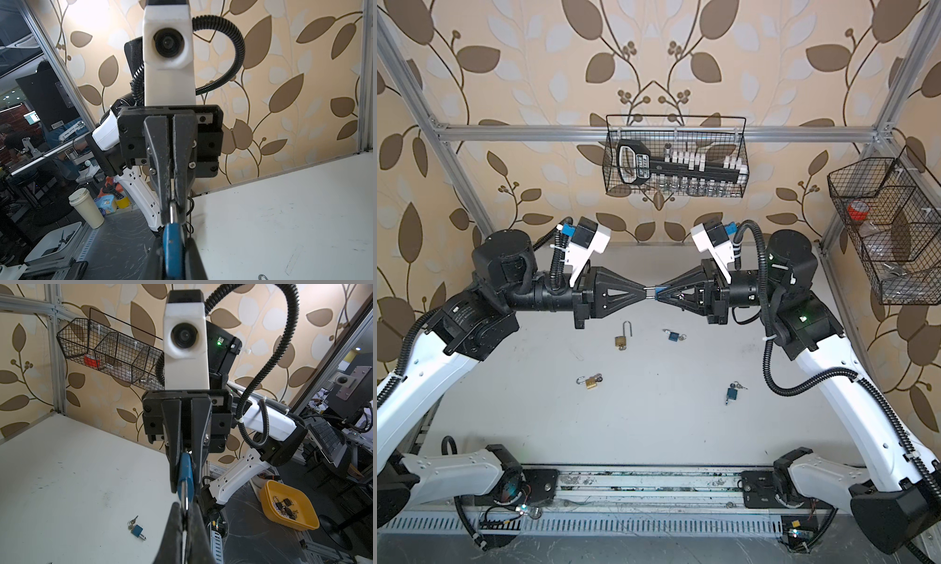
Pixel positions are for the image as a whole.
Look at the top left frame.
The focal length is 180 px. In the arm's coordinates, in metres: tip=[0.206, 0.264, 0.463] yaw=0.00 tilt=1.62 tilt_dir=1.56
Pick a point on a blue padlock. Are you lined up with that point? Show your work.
Blue padlock: pixel (172, 249)
Going straight down, the gripper lands at: (172, 248)
Offset right in the picture ≈ 0.003 m
Offset up in the picture ≈ -0.008 m
Picture right, in the arm's axes = (cos(yaw), sin(yaw)) = (cos(0.00), sin(0.00)) = (1.000, 0.000)
Picture up, in the arm's axes = (-sin(yaw), cos(yaw)) = (0.000, 1.000)
Move = offset right · picture right + offset up · picture up = 0.003 · (1.000, 0.000) + (-0.008) · (0.000, 1.000) = (0.003, -0.008) m
New position = tip + move = (0.206, 0.264) + (0.003, -0.008) = (0.209, 0.256) m
Length of the move = √(0.003² + (-0.008)²) = 0.009 m
Lined up (within 0.02 m)? 0.009 < 0.02, so yes
